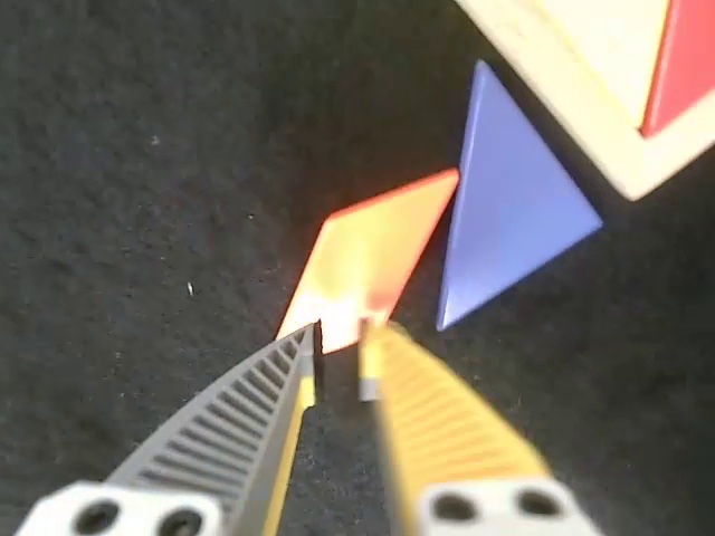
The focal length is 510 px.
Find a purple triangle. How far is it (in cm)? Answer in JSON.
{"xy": [509, 207], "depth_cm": 12.7}
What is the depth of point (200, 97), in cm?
12.6
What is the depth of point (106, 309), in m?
0.15
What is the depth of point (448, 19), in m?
0.12
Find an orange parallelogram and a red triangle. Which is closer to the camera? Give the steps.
Orange parallelogram: pixel (374, 250), depth ≈ 13.4 cm
Red triangle: pixel (684, 67), depth ≈ 11.2 cm
Depths: 11.2 < 13.4
Closer: red triangle
